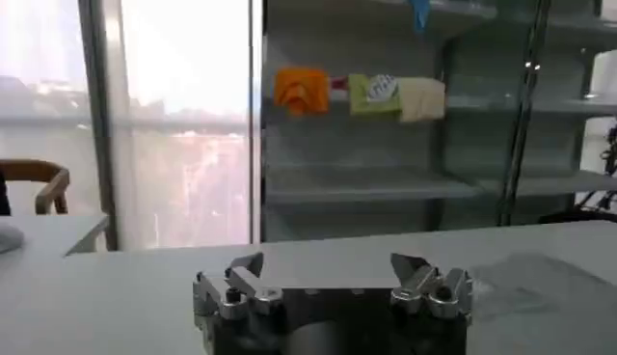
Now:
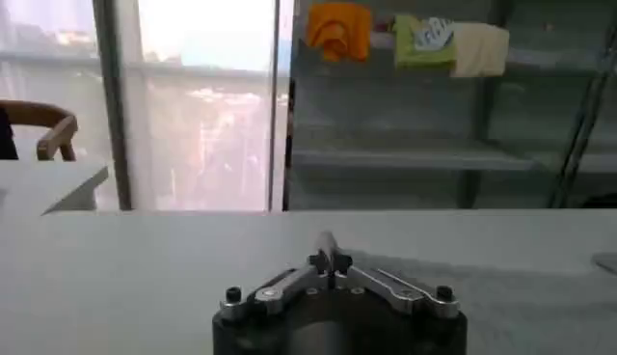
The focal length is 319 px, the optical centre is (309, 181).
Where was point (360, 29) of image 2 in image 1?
[318, 87]
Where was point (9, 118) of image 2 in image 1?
[4, 175]
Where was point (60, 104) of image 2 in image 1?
[50, 158]
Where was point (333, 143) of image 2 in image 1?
[304, 182]
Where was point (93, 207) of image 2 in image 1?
[94, 250]
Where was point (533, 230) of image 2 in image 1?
[449, 248]
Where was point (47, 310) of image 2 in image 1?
[80, 323]
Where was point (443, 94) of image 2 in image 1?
[402, 132]
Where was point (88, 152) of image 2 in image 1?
[77, 201]
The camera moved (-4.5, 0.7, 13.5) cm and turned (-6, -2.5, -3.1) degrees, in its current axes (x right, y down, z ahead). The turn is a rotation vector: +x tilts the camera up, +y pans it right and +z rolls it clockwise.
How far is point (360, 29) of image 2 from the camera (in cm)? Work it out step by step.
Match in image 1: (318, 87)
Lens distortion: small
Corrected for the turn = (318, 87) rotated by (6, 2.5, 3.1) degrees = (339, 50)
Shift in x = 339 - 360 = -21 px
Pixels from centre = 339 - 309 = 30 px
Depth = (focal length · move right - pixels from centre · move ahead) / shift = (319 · (-4.5) - 30 · 13.5) / (-21) = (-1435.5 - 405) / (-21) = -1840.5 / (-21) = 87.6 cm
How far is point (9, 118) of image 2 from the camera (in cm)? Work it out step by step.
Match in image 1: (4, 175)
Lens distortion: small
Corrected for the turn = (4, 175) rotated by (6, 2.5, 3.1) degrees = (28, 127)
Shift in x = 28 - 9 = 19 px
Pixels from centre = 28 - 309 = -281 px
Depth = (focal length · move right - pixels from centre · move ahead) / shift = (319 · (-4.5) - (-281) · 13.5) / 19 = (-1435.5 - (-3793.5)) / 19 = 2358 / 19 = 124.1 cm
